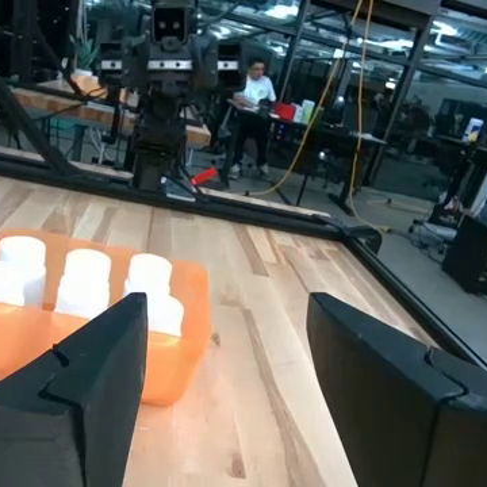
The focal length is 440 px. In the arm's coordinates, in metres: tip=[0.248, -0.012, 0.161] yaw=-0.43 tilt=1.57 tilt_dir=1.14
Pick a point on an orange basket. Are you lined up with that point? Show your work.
Orange basket: at (4, 333)
Going straight down, the gripper lands: below the picture
Gap right in the picture ≈ -0.117 m
Gap up in the picture ≈ 0.157 m
Picture right, in the arm's axes = (cos(yaw), sin(yaw)) = (cos(-0.43), sin(-0.43)) = (0.909, -0.417)
Picture up, in the arm's axes = (-sin(yaw), cos(yaw)) = (0.417, 0.909)
Move = gap right × picture right + gap up × picture up = -0.117 × (0.909, -0.417) + 0.157 × (0.417, 0.909) = (-0.041, 0.192) m
Goal = tip + move = (0.248, -0.012) + (-0.041, 0.192) = (0.207, 0.180) m
Length of the move = √((-0.041)² + 0.192²) = 0.196 m
Lined up (within 0.02 m)? 0.196 ≥ 0.02, so no
